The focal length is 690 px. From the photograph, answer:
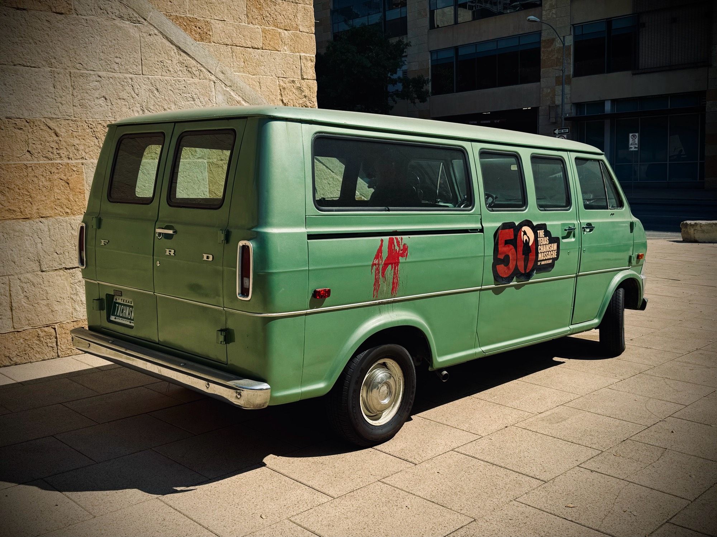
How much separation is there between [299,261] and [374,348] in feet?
2.80

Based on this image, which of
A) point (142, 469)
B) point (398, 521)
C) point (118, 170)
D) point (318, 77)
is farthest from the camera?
point (318, 77)

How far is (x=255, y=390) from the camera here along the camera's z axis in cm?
373

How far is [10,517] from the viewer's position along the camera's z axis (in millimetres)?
3533

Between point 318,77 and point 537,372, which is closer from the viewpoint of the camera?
point 537,372

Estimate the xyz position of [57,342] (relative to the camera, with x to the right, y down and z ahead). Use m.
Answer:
(-2.86, 0.70, 6.55)

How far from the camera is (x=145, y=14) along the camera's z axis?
713 centimetres

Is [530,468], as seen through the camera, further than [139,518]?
Yes

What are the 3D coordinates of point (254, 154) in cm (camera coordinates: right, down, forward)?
(-58, -64, 387)

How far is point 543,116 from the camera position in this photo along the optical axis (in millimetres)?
37938

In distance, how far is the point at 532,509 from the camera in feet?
11.9

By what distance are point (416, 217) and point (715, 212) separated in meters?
23.1

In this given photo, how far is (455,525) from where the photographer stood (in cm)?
346

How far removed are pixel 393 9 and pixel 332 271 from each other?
4293cm

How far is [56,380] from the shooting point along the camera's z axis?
19.3 ft

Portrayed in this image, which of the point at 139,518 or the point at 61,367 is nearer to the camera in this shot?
the point at 139,518

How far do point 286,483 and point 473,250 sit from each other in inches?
84.8

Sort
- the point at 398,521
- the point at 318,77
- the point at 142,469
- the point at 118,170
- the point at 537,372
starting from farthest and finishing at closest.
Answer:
1. the point at 318,77
2. the point at 537,372
3. the point at 118,170
4. the point at 142,469
5. the point at 398,521

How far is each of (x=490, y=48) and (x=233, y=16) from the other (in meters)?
34.2

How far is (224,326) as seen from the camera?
4.02 meters

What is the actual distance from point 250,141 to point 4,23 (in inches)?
146

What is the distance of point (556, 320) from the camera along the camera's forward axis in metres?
5.93

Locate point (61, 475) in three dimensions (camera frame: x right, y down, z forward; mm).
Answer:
(-1737, 1215, 4027)
